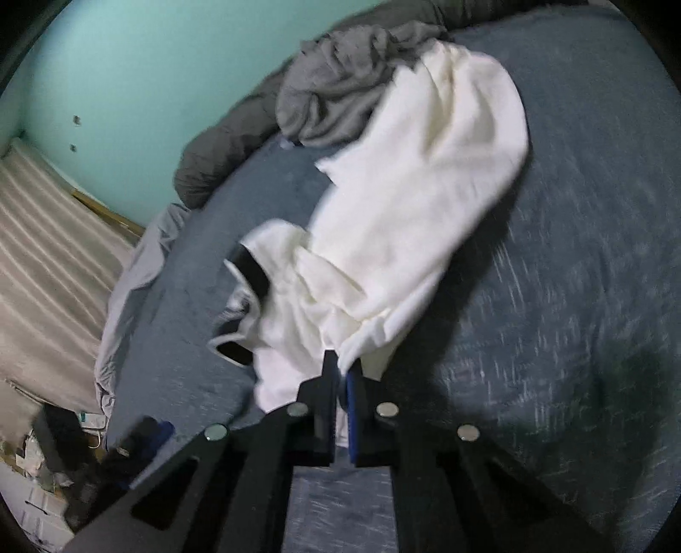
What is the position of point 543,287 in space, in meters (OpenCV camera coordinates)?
(0.124, -0.002, 0.128)

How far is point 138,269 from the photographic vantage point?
1.115 meters

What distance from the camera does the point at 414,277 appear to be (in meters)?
0.155

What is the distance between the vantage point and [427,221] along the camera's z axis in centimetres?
16.0

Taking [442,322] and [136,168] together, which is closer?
[442,322]

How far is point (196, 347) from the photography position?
1.321ft

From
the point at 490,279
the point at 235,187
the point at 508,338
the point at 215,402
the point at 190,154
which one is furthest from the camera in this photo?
the point at 190,154

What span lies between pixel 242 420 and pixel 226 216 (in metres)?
0.537

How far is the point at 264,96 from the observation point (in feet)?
2.215

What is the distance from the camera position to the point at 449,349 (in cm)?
15.6

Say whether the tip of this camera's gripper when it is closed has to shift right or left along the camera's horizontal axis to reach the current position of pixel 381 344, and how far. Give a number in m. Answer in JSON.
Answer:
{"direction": "right", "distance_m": 0.020}

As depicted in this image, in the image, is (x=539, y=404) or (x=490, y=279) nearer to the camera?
(x=539, y=404)

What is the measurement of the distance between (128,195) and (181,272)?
128.8cm

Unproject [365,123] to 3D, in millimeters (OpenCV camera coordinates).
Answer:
(38, -265, 355)

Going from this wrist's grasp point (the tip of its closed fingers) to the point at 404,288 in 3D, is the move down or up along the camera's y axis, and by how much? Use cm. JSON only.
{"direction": "up", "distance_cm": 3.8}

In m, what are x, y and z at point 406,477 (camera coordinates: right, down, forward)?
(0.016, 0.047, 0.053)

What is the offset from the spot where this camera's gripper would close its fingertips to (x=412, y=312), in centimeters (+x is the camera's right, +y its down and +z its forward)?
(3.9, -2.4, 1.7)

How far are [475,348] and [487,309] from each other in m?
0.027

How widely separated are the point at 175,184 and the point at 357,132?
0.937 m

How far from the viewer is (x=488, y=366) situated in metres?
0.134

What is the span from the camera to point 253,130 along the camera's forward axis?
0.728m

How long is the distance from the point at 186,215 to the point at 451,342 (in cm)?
148.6

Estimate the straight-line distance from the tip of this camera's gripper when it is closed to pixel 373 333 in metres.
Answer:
0.023

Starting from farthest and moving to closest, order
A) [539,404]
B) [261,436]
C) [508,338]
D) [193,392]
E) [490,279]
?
[193,392], [490,279], [508,338], [539,404], [261,436]

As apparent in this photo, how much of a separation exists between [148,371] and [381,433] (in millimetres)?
739

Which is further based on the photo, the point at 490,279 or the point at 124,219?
the point at 124,219

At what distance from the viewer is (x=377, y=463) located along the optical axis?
0.067 metres
